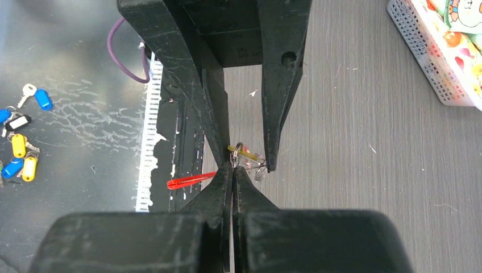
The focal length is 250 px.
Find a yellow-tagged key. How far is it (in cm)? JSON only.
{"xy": [19, 149], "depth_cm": 48.9}
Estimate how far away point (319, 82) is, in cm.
55.5
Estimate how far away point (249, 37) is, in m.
0.15
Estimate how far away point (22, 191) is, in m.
0.49
